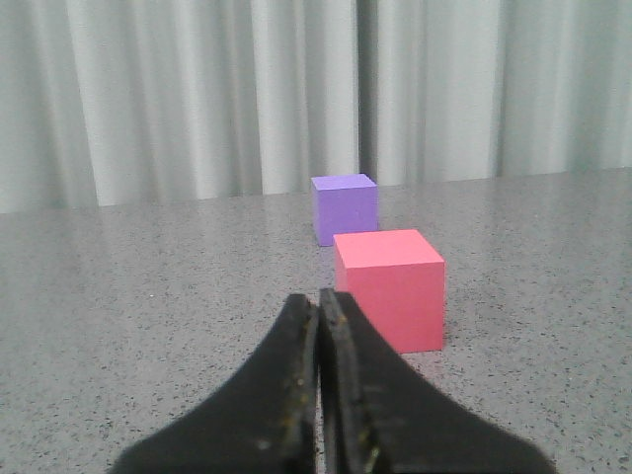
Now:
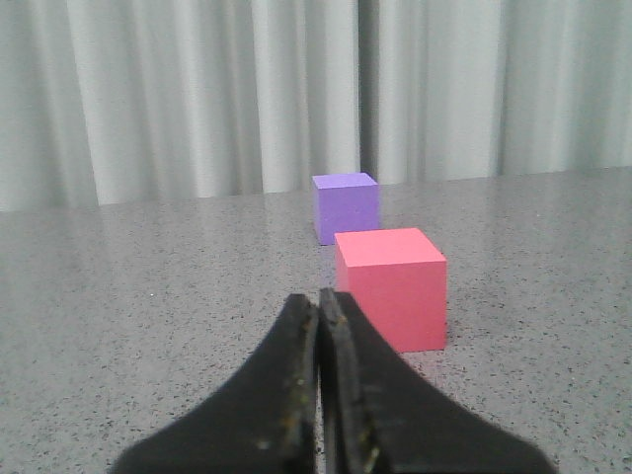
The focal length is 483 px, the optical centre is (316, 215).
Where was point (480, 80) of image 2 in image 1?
[479, 81]
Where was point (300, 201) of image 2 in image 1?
[300, 203]
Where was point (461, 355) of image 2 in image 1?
[459, 356]
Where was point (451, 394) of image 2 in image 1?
[449, 394]
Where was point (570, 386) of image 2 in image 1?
[567, 386]
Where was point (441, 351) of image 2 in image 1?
[440, 351]
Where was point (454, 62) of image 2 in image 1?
[453, 64]
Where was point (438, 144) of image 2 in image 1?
[437, 145]
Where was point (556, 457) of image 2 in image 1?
[553, 457]
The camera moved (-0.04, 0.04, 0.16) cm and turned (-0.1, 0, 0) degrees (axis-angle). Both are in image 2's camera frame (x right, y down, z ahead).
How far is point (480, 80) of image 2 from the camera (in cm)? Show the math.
Match in image 1: (479, 81)
Lens distortion: small
With the camera's turn undone = (479, 81) rotated by (0.1, 0, 0) degrees = (479, 80)
Disparity in x = 479 - 480 = -1 px, too small to triangulate
Depth by eye ~ 71.3 cm
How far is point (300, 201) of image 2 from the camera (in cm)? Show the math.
Match in image 1: (300, 203)
Lens distortion: small
With the camera's turn undone = (300, 203) rotated by (0.1, 0, 0) degrees = (300, 202)
Disparity in y = 202 - 201 = 1 px, too small to triangulate
Depth by eye ~ 65.8 cm
